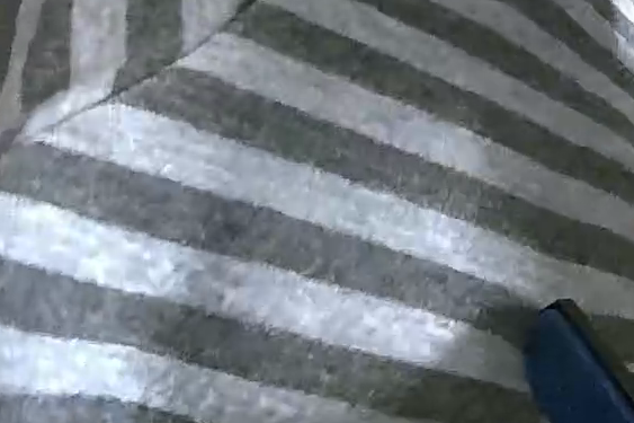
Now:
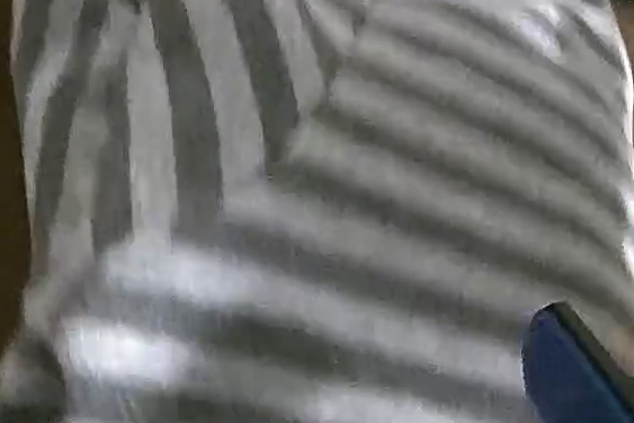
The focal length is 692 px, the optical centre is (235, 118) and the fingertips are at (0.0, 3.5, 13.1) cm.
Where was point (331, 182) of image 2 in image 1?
[318, 38]
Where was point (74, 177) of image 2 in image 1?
[18, 55]
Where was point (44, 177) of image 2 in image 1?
out of view
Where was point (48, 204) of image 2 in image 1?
out of view
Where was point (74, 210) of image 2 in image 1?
[12, 83]
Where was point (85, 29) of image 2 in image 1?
out of view
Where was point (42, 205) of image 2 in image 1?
out of view
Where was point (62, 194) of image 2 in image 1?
[6, 78]
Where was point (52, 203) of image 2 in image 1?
out of view
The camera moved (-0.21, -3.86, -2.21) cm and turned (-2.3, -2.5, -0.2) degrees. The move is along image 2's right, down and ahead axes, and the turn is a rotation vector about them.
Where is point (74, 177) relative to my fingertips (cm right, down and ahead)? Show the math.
Match in image 1: (18, 55)
Lens distortion: small
With the camera's turn undone = (18, 55) rotated by (2.3, 2.5, 0.2) degrees = (50, 27)
Parallax in y = 27 − 177 = -150 px
Pixels from centre = 27 − 118 = -91 px
Depth = (focal length × move down − pixels from centre × move ahead) / parallax = (692 × (-3.86) − (-91) × (-2.21)) / (-150) = (-2671.12 − 201.11) / (-150) = -2872.23 / (-150) = 19.1 cm
Right of the camera = (x − centre x) × depth / focal length = (74 − 235) × 19.1 / 692 = -4.4 cm
Down from the camera = (y − centre y) × depth / focal length = (177 − 118) × 19.1 / 692 = 1.6 cm
From the fingertips = (right, down, depth) − fingertips = (-4.4, 1.6, 19.1) − (0.0, 3.5, 13.1) = (-4.4, -1.9, 6.0) cm
Between the fingers? no
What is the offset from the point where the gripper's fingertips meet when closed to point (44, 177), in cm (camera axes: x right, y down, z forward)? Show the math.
Match in image 1: out of view, so can't triangulate
Depth ≈ 20.1 cm
Right of the camera ≈ -5.7 cm
Down from the camera ≈ 1.8 cm
From the fingertips = (right, down, depth) − fingertips = (-5.7, 1.8, 20.1) − (0.0, 3.5, 13.1) = (-5.7, -1.7, 7.0) cm
Between the fingers? no
